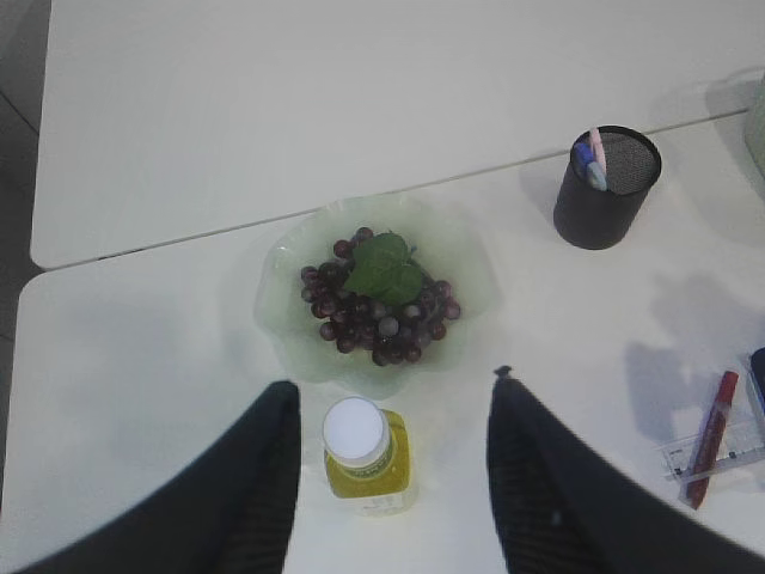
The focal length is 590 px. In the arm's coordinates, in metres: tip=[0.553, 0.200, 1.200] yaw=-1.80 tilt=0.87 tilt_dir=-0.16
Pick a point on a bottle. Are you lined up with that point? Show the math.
Bottle: at (367, 459)
Spot straight below the gripper: (422, 551)
Offset right in the picture ≈ -0.030 m
Offset up in the picture ≈ 0.039 m
Picture right, in the arm's axes = (cos(yaw), sin(yaw)) = (cos(-1.80), sin(-1.80)) = (-0.227, -0.974)
Picture up, in the arm's axes = (-sin(yaw), cos(yaw)) = (0.974, -0.227)
Move = offset right × picture right + offset up × picture up = -0.030 × (-0.227, -0.974) + 0.039 × (0.974, -0.227) = (0.045, 0.020) m
Goal = tip + move = (0.553, 0.200) + (0.045, 0.020) = (0.598, 0.220) m
Distance to move = √(0.045² + 0.020²) = 0.049 m
Lined up (within 0.02 m)? 0.049 ≥ 0.02, so no
